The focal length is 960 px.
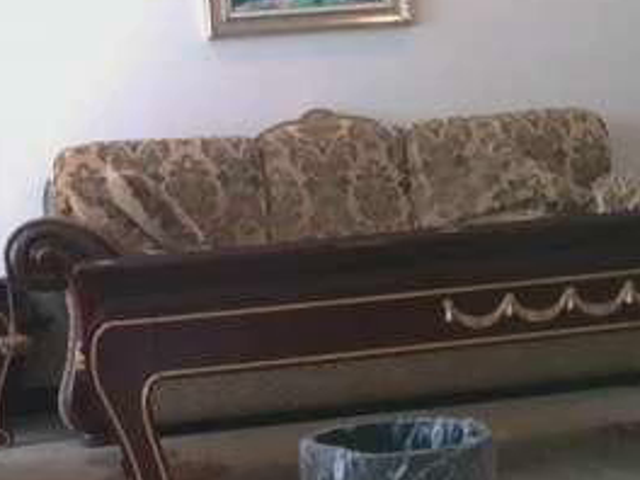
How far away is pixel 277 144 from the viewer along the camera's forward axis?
11.390 ft

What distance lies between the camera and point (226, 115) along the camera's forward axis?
12.064ft

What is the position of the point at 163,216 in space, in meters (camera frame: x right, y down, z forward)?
(-0.470, -0.068, 2.828)

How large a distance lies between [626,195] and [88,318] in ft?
7.198

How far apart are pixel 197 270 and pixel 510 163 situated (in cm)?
211.4

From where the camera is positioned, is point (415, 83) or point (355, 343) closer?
point (355, 343)

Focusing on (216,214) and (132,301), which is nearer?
(132,301)

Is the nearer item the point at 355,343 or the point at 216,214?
the point at 355,343

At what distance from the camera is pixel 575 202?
11.149 ft

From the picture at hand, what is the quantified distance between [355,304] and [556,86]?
8.489ft

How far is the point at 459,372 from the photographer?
112.25 inches

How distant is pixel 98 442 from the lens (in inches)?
101.68

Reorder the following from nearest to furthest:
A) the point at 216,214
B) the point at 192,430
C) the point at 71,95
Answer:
1. the point at 192,430
2. the point at 216,214
3. the point at 71,95

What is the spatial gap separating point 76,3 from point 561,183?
187.7cm

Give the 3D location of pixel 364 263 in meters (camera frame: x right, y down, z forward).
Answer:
(0.070, 0.040, 1.619)

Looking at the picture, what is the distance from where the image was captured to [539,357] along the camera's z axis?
9.271 feet

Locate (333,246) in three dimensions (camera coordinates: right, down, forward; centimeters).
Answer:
(1.7, 1.1, 156.9)

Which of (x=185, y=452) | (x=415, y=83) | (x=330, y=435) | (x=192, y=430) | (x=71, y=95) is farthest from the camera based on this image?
(x=415, y=83)

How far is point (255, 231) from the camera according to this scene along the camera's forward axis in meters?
3.220

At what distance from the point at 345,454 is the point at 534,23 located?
3190 mm

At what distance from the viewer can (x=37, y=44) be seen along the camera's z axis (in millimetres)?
3532

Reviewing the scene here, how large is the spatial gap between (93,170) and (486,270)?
6.254 feet

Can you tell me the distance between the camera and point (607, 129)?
3.998 metres
